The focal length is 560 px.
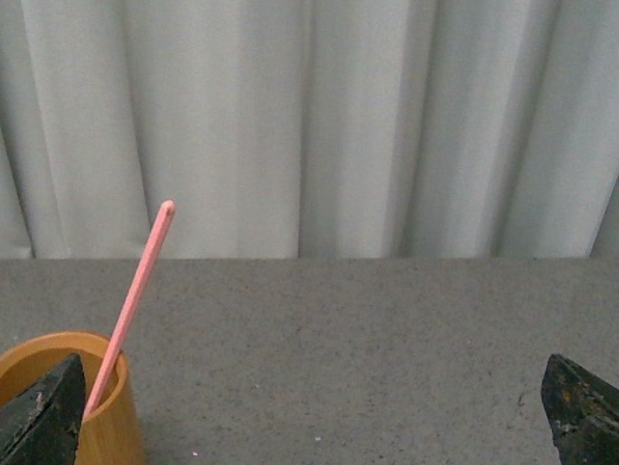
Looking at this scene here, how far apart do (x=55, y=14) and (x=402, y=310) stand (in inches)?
17.12

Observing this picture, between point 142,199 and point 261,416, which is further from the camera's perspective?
point 142,199

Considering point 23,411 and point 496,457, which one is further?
point 496,457

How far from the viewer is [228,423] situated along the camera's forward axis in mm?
436

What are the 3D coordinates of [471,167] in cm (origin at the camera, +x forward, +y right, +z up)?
(64.5, 17.9, 7.3)

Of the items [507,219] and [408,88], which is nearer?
[408,88]

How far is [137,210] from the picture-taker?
61.1 centimetres

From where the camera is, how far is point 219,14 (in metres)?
0.516

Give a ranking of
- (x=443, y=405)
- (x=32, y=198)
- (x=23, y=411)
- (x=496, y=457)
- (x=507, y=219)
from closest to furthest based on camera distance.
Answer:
1. (x=23, y=411)
2. (x=496, y=457)
3. (x=443, y=405)
4. (x=32, y=198)
5. (x=507, y=219)

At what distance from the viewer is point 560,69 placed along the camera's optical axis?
0.615 m

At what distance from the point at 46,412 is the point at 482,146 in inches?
23.86

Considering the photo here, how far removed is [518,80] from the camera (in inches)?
23.12

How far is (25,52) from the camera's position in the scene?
52.1 centimetres

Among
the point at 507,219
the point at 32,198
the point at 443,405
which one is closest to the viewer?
the point at 443,405

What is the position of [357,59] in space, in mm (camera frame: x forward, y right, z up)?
(574, 47, 175)

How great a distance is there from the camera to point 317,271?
0.635m

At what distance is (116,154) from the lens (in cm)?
56.7

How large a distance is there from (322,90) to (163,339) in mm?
306

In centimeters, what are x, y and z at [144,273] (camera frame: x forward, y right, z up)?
(30.3, -9.2, -2.3)

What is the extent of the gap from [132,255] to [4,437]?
589 mm

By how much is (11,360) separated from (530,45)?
1.764 feet

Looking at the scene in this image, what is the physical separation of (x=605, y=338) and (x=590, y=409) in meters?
0.533

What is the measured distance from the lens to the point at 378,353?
0.518 m
